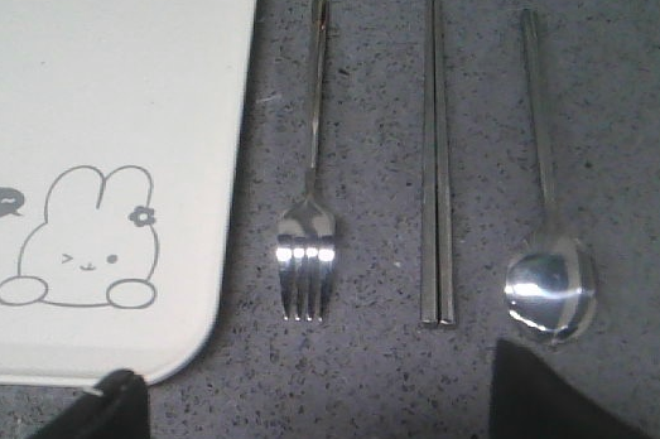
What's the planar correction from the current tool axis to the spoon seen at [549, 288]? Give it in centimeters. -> right 9.5; down 3.9
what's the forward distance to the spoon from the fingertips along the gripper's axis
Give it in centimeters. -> 13.9
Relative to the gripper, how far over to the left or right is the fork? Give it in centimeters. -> left 0.7
